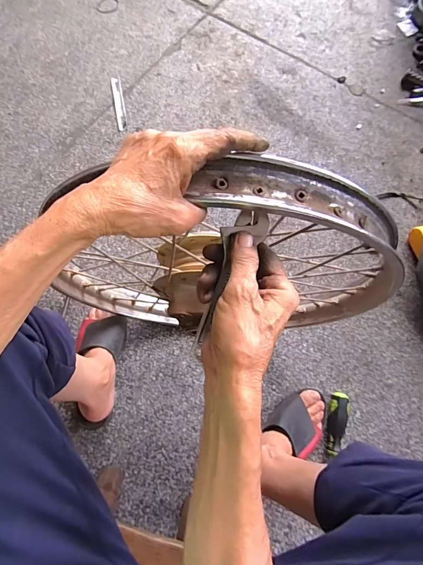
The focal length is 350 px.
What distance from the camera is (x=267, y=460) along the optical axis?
545 mm

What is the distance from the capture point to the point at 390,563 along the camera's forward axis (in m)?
0.313

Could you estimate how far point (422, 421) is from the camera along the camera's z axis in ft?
2.377

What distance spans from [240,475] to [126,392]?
1.544 ft

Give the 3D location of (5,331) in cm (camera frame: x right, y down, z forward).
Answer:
(-14.6, 3.4, 24.1)

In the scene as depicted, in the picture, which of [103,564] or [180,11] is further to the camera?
[180,11]

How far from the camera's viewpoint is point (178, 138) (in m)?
0.246

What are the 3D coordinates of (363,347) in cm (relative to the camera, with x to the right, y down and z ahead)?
(30.8, 13.0, 74.2)

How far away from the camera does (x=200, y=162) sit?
0.252 metres

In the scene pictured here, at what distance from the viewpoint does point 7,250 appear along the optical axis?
221mm

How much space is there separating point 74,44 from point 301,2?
2.256ft

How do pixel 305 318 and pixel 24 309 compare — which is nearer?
pixel 24 309

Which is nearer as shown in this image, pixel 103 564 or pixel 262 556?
pixel 262 556

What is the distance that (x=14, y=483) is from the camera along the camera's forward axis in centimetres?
29.8

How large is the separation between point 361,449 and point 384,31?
1.125 meters

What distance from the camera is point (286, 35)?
3.189ft

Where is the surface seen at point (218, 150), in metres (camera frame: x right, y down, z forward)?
(0.005, -0.100, 0.258)

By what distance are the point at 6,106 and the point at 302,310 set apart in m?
0.864

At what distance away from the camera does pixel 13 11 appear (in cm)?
92.9

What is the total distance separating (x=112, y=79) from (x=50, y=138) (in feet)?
0.775

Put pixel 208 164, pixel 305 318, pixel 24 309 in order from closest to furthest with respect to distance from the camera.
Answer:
pixel 24 309
pixel 208 164
pixel 305 318

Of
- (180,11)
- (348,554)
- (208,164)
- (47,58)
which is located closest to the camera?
(208,164)

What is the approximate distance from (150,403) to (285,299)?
494 mm
